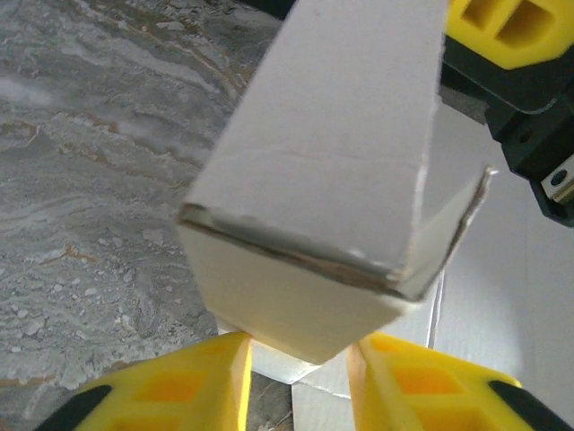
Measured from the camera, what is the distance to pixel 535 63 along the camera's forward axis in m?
0.090

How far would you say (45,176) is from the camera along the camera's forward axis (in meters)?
0.162

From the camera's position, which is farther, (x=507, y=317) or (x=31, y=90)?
(x=507, y=317)

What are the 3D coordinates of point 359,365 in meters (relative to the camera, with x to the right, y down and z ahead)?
(0.015, 0.033, 0.077)

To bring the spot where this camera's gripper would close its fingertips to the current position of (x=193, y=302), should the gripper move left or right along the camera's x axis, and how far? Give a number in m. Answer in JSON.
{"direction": "left", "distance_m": 0.046}

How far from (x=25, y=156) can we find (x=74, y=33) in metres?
0.084

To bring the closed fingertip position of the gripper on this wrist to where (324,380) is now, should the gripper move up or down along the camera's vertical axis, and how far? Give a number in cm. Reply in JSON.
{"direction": "down", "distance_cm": 4.0}

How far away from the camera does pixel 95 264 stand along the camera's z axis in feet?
0.502

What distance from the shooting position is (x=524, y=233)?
235 millimetres

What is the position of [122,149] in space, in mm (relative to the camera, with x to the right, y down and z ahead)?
(-86, -34, 179)

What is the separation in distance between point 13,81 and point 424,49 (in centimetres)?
20.4

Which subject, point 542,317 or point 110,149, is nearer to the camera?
point 110,149

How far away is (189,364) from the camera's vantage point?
0.071 m

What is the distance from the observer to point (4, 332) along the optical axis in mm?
134

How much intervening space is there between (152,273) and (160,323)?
23mm

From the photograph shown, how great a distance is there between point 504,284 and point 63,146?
256 mm

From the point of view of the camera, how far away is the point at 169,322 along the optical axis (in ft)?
0.498

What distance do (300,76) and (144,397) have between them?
0.063 m

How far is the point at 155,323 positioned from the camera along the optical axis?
0.493ft

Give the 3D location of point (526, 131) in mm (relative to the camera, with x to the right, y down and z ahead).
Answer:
(87, -31, 129)

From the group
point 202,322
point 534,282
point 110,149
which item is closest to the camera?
point 202,322

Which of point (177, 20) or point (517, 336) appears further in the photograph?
point (177, 20)

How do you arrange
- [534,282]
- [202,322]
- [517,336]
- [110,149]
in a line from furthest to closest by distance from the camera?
[534,282] > [517,336] > [110,149] > [202,322]

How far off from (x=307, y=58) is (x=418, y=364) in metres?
0.062

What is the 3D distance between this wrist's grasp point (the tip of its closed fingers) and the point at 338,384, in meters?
0.082

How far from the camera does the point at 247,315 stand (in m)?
0.079

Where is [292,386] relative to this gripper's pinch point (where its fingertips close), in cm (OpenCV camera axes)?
(-0.1, 4.0, 6.2)
